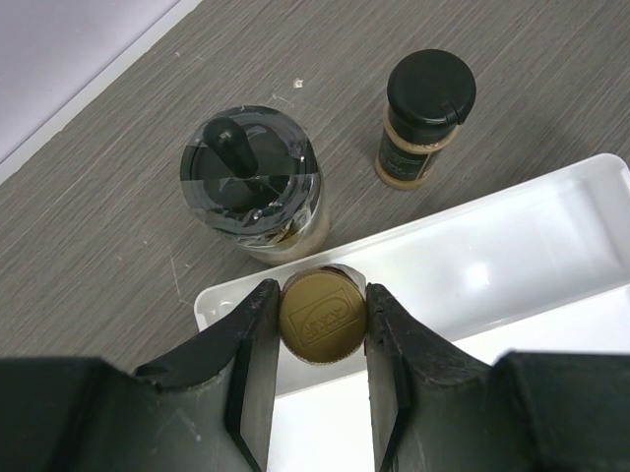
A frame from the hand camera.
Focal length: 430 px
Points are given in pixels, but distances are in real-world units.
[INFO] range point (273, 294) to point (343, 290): 2.2 centimetres.
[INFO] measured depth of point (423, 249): 28.3 centimetres.
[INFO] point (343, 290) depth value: 13.1 centimetres.
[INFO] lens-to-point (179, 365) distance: 7.5 centimetres.
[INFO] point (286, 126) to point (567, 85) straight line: 22.9 centimetres.
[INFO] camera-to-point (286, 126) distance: 19.3 centimetres.
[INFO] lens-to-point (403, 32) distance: 31.6 centimetres.
